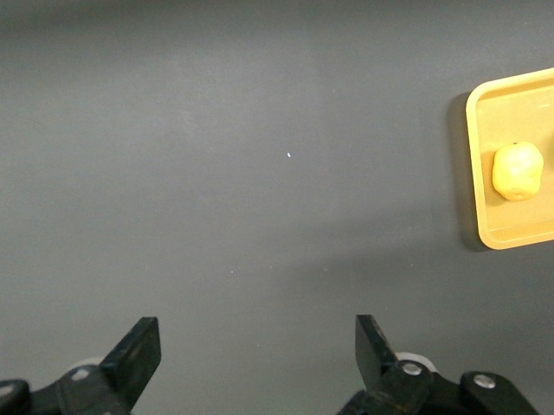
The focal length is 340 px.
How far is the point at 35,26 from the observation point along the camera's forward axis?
511mm

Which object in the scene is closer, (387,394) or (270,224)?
(387,394)

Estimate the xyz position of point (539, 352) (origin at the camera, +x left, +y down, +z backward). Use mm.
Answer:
(-468, 254, -599)

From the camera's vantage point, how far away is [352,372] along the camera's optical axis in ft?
1.996

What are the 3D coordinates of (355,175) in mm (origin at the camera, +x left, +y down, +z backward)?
(-123, -59, -547)

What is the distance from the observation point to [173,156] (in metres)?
0.543

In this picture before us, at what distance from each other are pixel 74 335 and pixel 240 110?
498 millimetres

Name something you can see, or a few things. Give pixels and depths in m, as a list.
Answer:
- potato [518, 170]: 0.493 m

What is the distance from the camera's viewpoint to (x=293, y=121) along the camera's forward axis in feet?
1.749

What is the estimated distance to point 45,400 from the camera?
0.100 m

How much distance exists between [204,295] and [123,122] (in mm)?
317

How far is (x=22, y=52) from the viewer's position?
0.517 metres

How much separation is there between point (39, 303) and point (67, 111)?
0.339 meters

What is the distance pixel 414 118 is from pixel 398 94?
4.6cm

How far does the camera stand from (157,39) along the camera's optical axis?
0.513 m

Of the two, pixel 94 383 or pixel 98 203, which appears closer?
pixel 94 383

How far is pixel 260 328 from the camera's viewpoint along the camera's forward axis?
0.595 m

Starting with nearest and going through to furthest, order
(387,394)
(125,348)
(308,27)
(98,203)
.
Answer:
(387,394) < (125,348) < (308,27) < (98,203)
